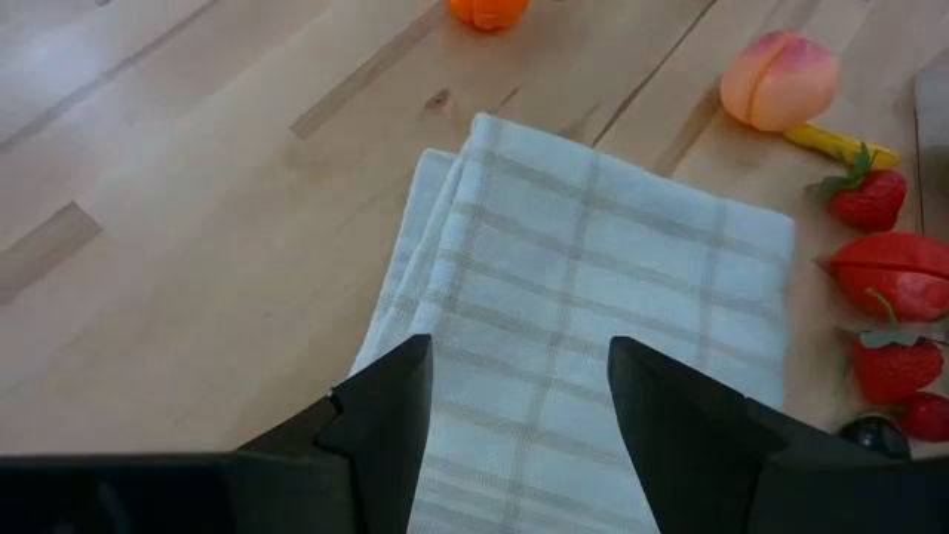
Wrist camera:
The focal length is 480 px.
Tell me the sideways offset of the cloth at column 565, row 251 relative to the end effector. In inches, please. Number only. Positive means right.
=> +1.1
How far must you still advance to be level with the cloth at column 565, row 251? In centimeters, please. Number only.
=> 10.7
